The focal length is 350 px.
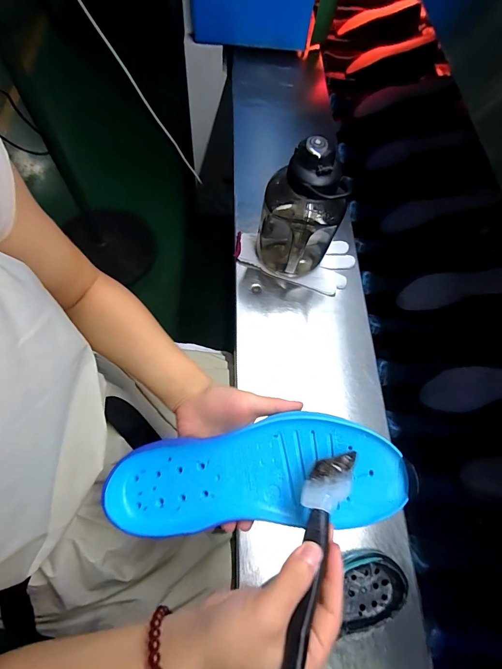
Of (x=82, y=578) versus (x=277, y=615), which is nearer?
(x=277, y=615)

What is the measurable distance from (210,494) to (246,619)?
0.107 metres

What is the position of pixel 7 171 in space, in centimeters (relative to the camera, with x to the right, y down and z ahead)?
(-15.8, -10.6, 22.6)

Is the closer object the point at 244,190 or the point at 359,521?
the point at 359,521

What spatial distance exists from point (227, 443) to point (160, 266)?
140.1 centimetres

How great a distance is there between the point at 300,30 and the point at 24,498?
128.1 cm

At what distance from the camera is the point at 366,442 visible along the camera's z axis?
0.961 ft

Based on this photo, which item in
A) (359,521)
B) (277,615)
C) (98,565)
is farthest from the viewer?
(98,565)

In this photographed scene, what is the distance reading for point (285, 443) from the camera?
31.3 cm

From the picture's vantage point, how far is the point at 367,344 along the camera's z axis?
1.973 feet

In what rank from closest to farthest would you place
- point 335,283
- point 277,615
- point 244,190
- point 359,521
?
1. point 277,615
2. point 359,521
3. point 335,283
4. point 244,190

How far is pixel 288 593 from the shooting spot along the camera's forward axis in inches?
8.61

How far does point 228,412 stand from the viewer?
0.329 metres

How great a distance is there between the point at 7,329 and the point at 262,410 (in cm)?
20.8

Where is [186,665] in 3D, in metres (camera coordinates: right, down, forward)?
(-0.040, 0.210, 0.220)

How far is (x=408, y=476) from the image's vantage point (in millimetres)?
273

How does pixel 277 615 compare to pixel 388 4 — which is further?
pixel 388 4

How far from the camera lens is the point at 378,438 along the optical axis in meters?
0.288

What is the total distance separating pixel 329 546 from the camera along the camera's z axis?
0.817ft

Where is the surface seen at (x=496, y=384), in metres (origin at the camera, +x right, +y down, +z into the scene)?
(0.418, 0.084, 0.592)

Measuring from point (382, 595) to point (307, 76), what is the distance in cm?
117.4

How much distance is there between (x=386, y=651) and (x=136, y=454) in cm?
40.9

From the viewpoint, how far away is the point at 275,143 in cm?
84.6
